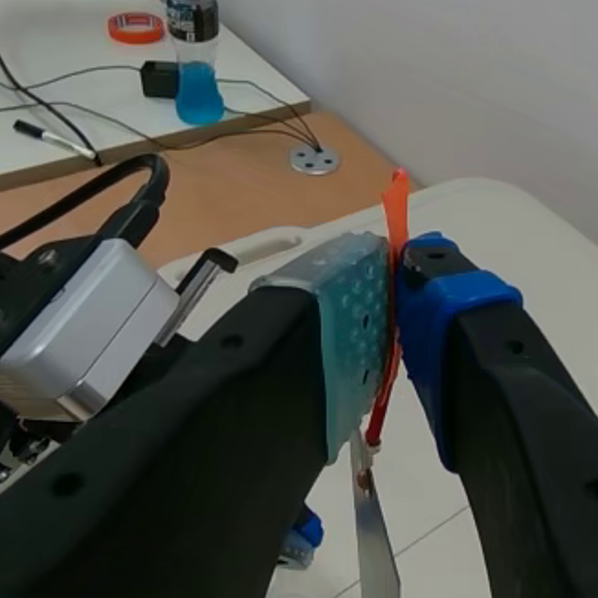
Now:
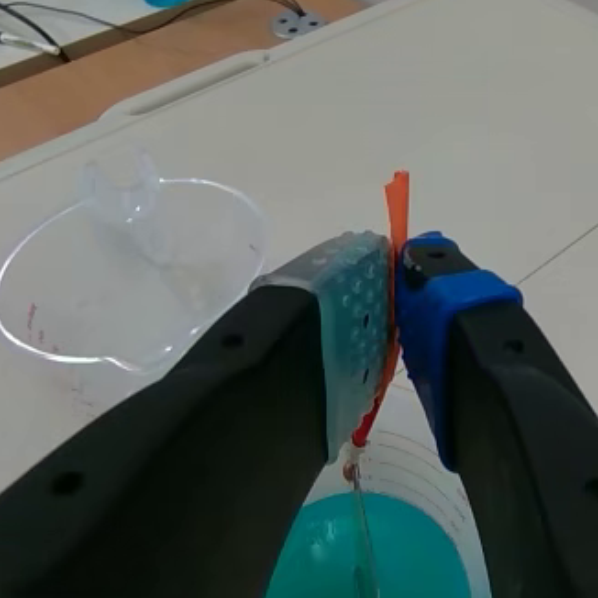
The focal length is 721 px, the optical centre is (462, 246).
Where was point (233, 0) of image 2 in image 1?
[260, 131]
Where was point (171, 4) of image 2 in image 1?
[202, 123]
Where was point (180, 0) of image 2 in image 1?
[211, 121]
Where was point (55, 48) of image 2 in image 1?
[91, 152]
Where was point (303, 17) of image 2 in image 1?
[320, 153]
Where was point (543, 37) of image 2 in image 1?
[535, 250]
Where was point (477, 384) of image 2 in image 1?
on the gripper
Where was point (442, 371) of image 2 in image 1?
on the gripper
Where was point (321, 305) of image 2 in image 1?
on the gripper
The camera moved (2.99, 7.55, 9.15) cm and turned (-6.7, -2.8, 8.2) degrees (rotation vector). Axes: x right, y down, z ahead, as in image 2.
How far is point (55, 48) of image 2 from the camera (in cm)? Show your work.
Match in image 1: (91, 152)
Lens distortion: too large to triangulate
Depth: about 88.8 cm
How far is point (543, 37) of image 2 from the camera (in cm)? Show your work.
Match in image 1: (535, 250)
Lens distortion: small
Without the rotation = (535, 250) rotated by (6.7, 2.8, -8.2) degrees = (565, 152)
Disparity in y = 152 - 37 = 115 px
Pixels from centre = 152 - 246 = -94 px
Depth = (focal length * move down - pixels from centre * move ahead) / disparity = (721 * 7.55 - (-94) * 9.15) / 115 = (5443.55 - (-860.1)) / 115 = 6303.65 / 115 = 54.8 cm
